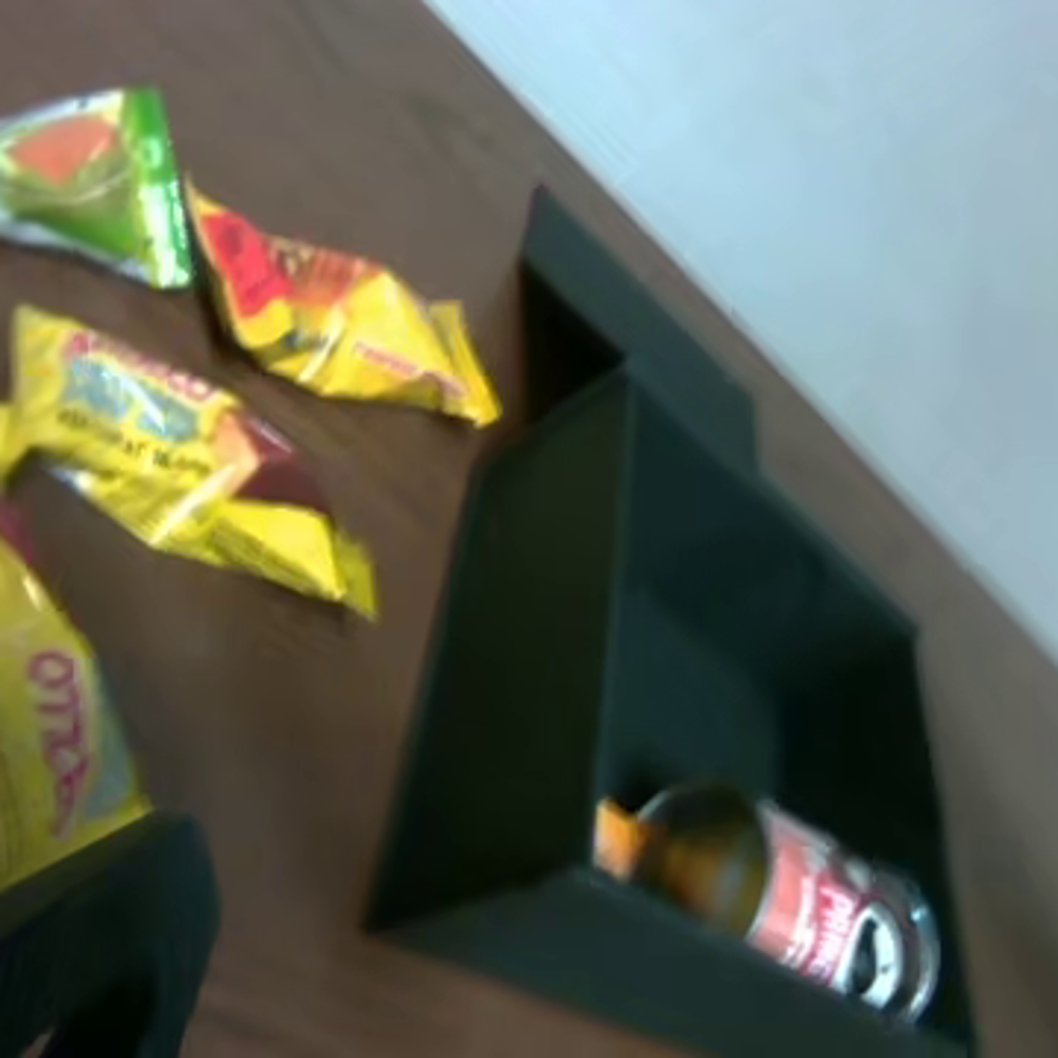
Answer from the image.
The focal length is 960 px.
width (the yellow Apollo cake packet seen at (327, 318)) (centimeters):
5
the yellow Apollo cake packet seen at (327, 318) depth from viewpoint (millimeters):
305
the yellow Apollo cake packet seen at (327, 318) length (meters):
0.11
